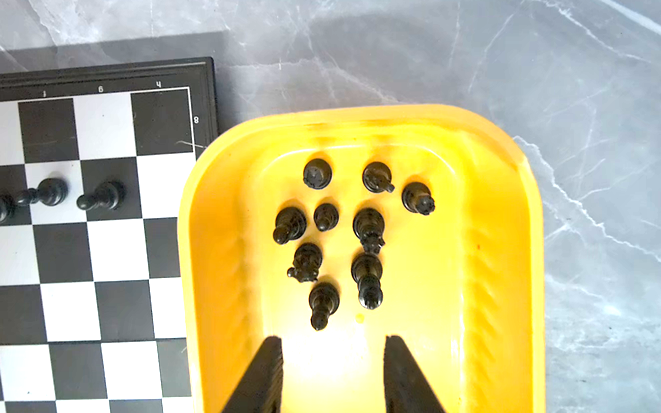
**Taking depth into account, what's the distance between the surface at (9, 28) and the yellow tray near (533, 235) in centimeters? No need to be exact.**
Straight-line distance, the surface at (9, 28) to the yellow tray near (533, 235): 33 centimeters.

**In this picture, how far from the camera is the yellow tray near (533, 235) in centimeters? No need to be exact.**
The range from the camera to the yellow tray near (533, 235) is 15 centimeters.

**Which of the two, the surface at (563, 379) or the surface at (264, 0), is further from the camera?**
Comparing the surface at (264, 0) and the surface at (563, 379), the more distant object is the surface at (563, 379).

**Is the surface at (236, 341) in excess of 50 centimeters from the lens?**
No.

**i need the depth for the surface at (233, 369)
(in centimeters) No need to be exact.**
The distance between the lens and the surface at (233, 369) is 20 centimeters.

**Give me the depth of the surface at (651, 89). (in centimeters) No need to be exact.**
The distance from the camera to the surface at (651, 89) is 19 centimeters.

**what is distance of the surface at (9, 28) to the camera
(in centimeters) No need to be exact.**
The range from the camera to the surface at (9, 28) is 21 centimeters.

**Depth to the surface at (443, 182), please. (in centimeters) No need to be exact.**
Seen from the camera, the surface at (443, 182) lies at a depth of 21 centimeters.

